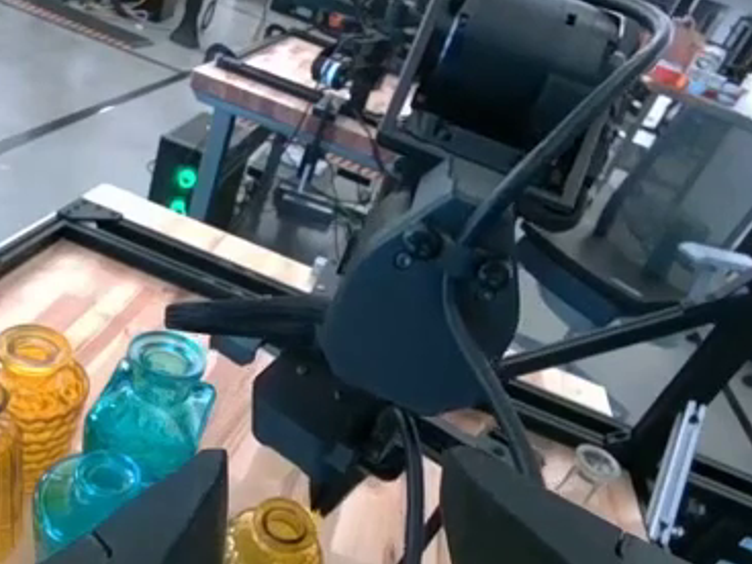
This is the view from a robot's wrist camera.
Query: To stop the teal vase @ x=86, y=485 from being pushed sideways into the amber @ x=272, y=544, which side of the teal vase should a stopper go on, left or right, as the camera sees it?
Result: right
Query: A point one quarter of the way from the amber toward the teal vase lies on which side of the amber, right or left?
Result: left
